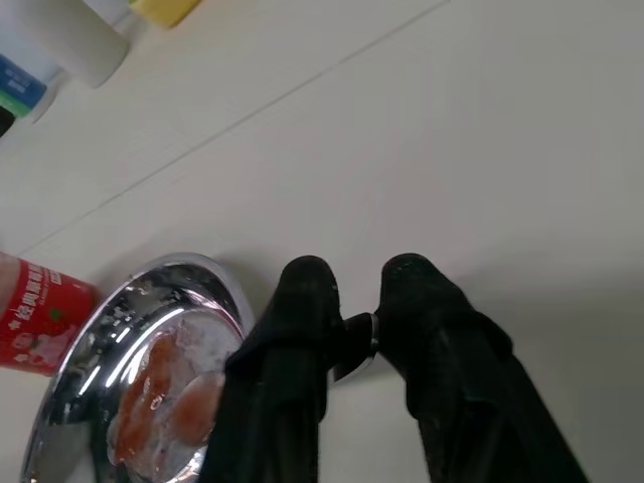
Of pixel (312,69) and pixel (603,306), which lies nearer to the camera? pixel (603,306)
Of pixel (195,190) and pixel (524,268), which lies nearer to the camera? pixel (524,268)
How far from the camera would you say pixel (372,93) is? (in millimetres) 216 mm
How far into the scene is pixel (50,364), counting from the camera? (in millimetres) 235 mm
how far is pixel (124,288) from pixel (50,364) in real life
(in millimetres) 73 mm
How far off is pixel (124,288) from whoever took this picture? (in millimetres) 218 mm
